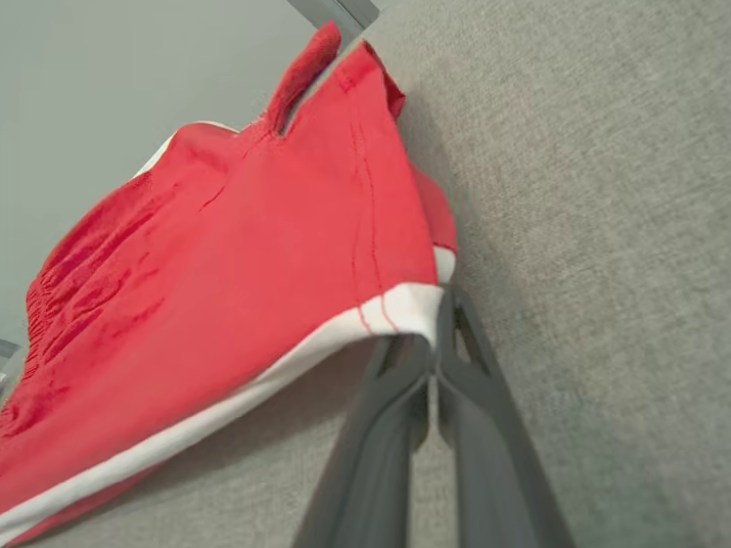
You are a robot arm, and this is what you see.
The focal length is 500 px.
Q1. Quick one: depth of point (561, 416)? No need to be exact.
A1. I'd say 10 cm.

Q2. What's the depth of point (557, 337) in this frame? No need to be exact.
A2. Somewhere near 11 cm.

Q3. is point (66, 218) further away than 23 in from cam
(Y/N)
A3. Y

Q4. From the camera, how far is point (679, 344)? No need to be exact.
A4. It's 9 cm away.

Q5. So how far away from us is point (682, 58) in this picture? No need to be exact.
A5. It's 11 cm away.

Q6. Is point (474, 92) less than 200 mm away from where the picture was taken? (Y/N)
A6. Y

